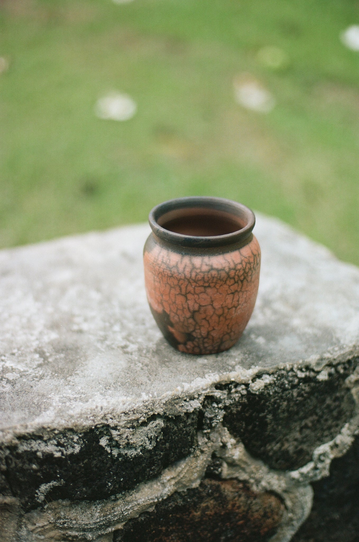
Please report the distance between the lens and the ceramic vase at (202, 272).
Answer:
approximately 38.6 centimetres
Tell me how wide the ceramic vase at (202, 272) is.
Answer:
approximately 8.3 centimetres
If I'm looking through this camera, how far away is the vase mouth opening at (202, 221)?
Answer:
approximately 45.5 centimetres
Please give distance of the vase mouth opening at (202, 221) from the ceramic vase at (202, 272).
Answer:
approximately 8.0 centimetres
